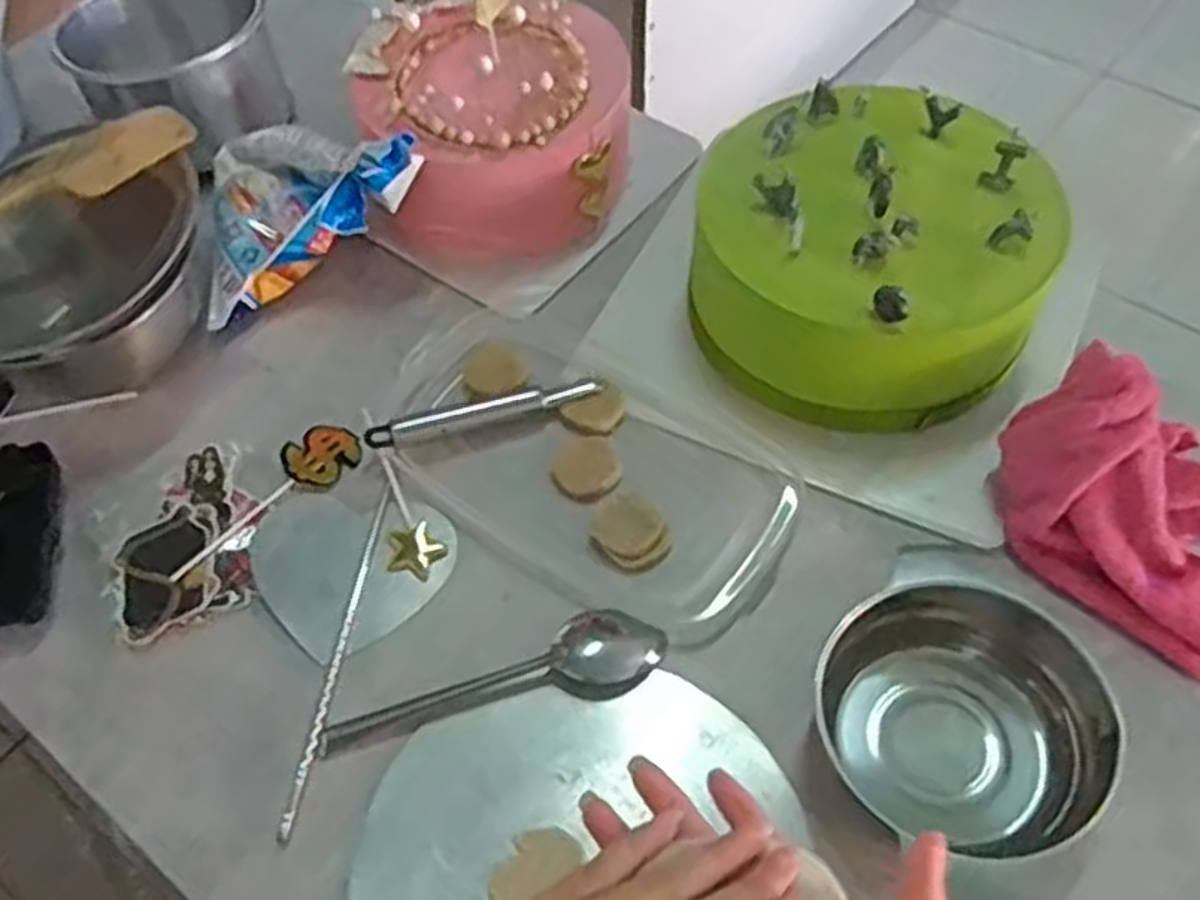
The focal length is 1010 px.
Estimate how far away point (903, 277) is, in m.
0.52
